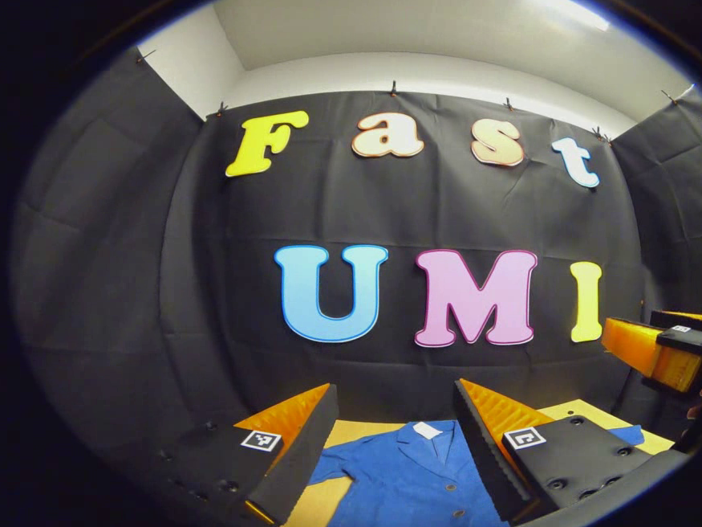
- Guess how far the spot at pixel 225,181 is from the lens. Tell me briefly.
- Estimated at 80.7 cm.
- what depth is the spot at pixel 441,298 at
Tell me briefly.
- 64.7 cm.
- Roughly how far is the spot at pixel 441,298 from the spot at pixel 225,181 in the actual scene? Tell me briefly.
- Somewhere around 84.5 cm.
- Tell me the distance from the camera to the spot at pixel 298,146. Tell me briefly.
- Somewhere near 77.0 cm.
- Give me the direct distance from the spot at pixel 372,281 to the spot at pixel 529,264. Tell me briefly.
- approx 47.1 cm
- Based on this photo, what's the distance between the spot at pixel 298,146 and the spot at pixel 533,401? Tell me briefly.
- 123.4 cm or so.
